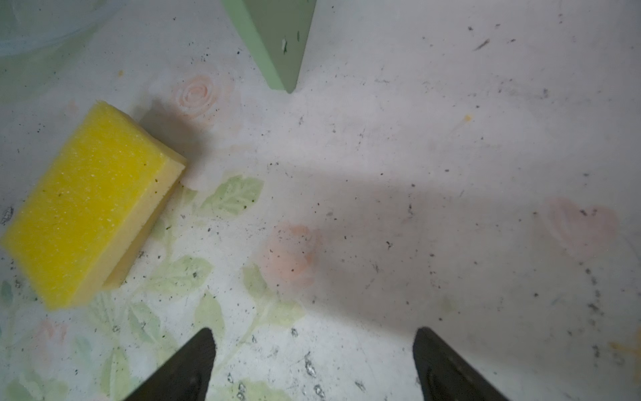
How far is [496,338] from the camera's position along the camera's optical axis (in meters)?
0.132

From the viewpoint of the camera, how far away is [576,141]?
0.137 metres

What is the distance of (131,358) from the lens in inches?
6.86

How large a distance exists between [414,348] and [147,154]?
0.179 m

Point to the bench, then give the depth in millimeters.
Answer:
[416, 174], 152 millimeters

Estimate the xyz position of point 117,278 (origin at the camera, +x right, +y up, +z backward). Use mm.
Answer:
(-155, -48, -176)

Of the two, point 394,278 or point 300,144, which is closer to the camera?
point 394,278

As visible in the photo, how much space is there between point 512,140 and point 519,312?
9.9 cm

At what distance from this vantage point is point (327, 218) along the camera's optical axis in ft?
0.522

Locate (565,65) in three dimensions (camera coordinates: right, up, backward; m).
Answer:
(0.160, 0.088, -0.144)

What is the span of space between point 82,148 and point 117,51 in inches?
5.07

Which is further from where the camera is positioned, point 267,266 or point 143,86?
point 143,86

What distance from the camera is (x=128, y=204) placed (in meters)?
0.143

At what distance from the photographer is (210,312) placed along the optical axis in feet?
0.546

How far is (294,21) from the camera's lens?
154 millimetres

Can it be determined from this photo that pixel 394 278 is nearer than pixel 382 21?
Yes

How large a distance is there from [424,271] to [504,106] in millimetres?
114

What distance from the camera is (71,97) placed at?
0.220 meters
